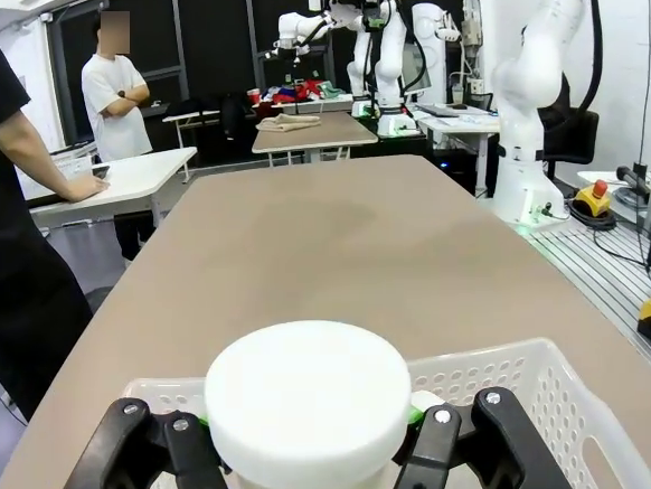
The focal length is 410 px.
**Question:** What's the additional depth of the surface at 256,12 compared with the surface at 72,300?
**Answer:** 3.20 metres

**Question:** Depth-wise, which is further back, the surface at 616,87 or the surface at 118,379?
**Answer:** the surface at 616,87

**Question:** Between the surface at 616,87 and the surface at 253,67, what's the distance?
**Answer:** 3.82 metres

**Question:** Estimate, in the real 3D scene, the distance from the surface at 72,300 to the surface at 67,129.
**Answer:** 4.70 metres

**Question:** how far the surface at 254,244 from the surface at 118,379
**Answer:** 0.31 metres

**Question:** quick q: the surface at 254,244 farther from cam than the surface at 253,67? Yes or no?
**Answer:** no

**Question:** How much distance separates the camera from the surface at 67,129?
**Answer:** 4.40 metres

